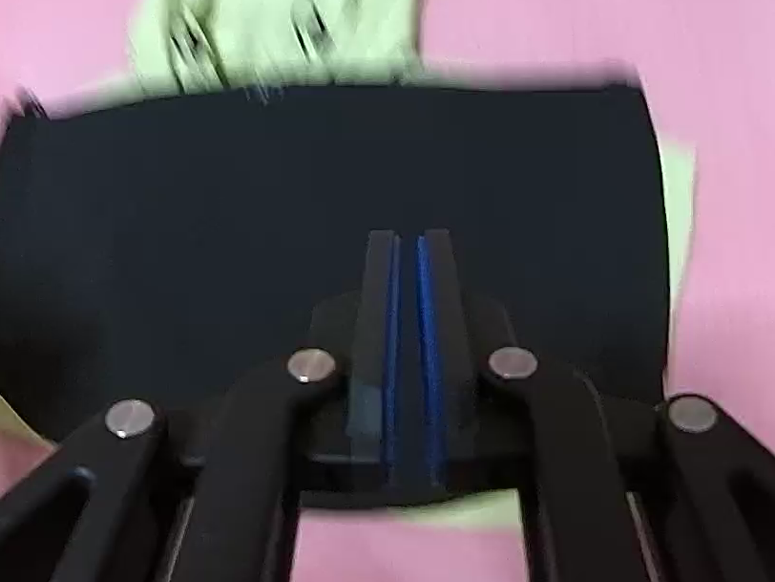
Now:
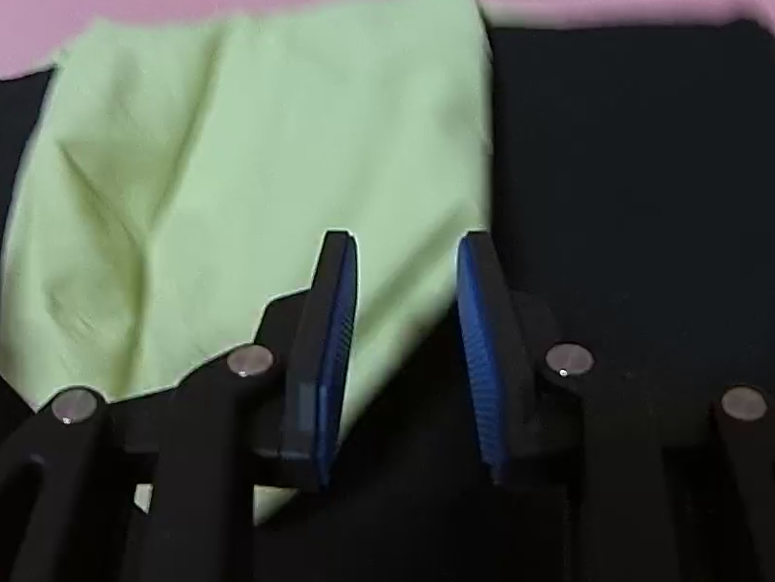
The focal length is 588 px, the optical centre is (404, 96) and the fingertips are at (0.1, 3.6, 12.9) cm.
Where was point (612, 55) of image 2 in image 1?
[505, 112]
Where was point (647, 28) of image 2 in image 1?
[538, 91]
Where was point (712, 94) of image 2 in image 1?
[577, 146]
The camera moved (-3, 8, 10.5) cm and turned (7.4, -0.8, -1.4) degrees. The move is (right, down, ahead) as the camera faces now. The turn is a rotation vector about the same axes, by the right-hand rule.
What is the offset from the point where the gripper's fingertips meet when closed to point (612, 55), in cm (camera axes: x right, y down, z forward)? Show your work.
Match in image 1: (505, 112)
Lens distortion: small
Without the rotation = (505, 112) rotated by (-7.4, 0.8, 1.4) degrees = (513, 191)
Disparity in y = 191 - 55 = 136 px
Pixels from centre = 191 - 96 = 95 px
Depth = (focal length × move down - pixels from centre × move ahead) / disparity = (588 × 8 - 95 × 10.5) / 136 = (4704 - 997.5) / 136 = 3706.5 / 136 = 27.3 cm
Right of the camera ≈ 10.1 cm
Down from the camera ≈ -2.0 cm
Offset = (right, down, depth) - fingertips = (10.1, -2.0, 27.3) - (0.1, 3.6, 12.9) = (10.0, -5.6, 14.4) cm
Between the fingers? no
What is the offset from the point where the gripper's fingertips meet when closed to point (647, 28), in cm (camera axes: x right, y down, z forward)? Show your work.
Match in image 1: (538, 91)
Lens distortion: significant, but it mostly cancels in the depth
Without the rotation = (538, 91) rotated by (-7.4, 0.8, 1.4) degrees = (547, 171)
Disparity in y = 171 - 28 = 143 px
Pixels from centre = 171 - 96 = 75 px
Depth = (focal length × move down - pixels from centre × move ahead) / disparity = (588 × 8 - 75 × 10.5) / 143 = (4704 - 787.5) / 143 = 3916.5 / 143 = 27.4 cm
Right of the camera ≈ 12.1 cm
Down from the camera ≈ -3.4 cm
Offset = (right, down, depth) - fingertips = (12.1, -3.4, 27.4) - (0.1, 3.6, 12.9) = (12.0, -7.0, 14.5) cm
Between the fingers? no
